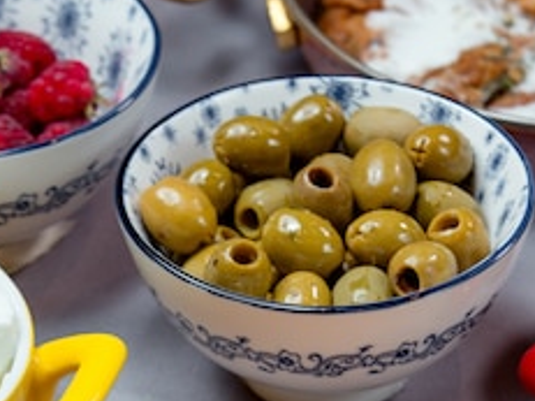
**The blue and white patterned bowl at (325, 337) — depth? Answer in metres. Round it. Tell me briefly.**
I'd say 0.76 meters.

